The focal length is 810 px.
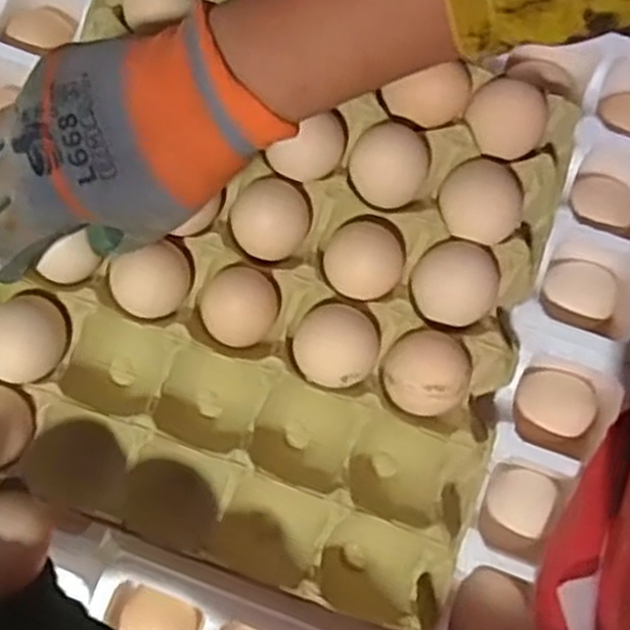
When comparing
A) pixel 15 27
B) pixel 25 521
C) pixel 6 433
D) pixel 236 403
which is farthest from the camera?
pixel 15 27

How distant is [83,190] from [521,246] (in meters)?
0.226

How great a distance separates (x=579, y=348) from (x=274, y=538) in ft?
0.632

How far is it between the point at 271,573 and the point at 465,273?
17.7 centimetres

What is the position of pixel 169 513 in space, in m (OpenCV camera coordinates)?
(-0.073, 0.099, 0.405)

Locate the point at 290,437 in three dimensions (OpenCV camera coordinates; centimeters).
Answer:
(-1.4, 6.5, 44.3)

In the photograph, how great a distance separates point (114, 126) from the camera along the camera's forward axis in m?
0.310

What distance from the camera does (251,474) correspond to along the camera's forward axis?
0.397 m

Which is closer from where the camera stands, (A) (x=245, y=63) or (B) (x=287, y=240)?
(A) (x=245, y=63)

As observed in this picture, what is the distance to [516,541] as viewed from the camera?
478mm

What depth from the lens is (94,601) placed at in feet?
1.356

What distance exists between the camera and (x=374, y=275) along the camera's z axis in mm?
424

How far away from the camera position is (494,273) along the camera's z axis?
42.6 centimetres

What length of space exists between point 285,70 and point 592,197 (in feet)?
0.914

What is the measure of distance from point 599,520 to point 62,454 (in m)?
0.274

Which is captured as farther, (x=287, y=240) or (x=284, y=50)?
(x=287, y=240)

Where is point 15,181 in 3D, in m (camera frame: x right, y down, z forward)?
(-0.123, -0.055, 0.319)

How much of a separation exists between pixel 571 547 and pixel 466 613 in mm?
74

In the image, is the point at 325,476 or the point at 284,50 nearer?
the point at 284,50

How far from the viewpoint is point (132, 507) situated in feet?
1.301

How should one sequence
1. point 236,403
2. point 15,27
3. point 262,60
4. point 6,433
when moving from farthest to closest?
point 15,27 > point 236,403 > point 6,433 > point 262,60

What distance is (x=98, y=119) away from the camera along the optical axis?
0.310 meters

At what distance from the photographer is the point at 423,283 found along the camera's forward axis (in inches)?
16.78
